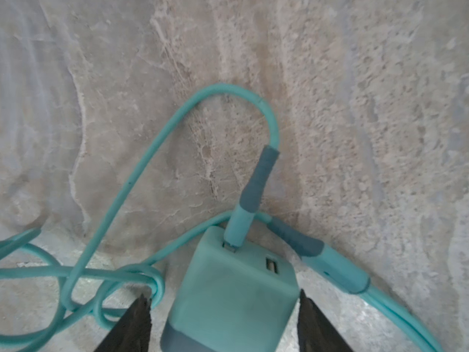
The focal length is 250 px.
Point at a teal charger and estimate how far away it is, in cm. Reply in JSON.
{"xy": [239, 292], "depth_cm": 8.7}
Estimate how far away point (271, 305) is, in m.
0.09
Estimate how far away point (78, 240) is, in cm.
12.7
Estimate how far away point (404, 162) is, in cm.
10.1
